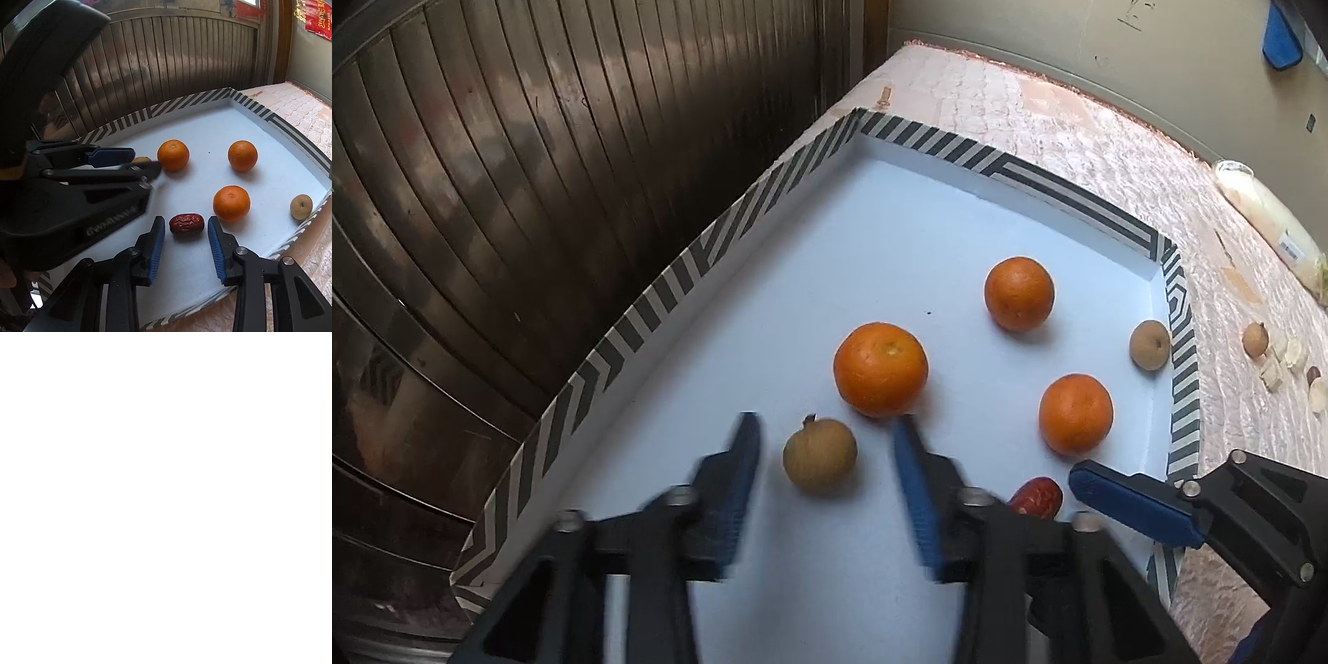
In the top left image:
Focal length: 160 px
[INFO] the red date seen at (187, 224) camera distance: 0.118m
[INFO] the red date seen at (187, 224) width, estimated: 0.016m
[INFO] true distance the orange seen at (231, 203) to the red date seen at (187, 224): 0.038m
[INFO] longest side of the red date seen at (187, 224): 0.028m
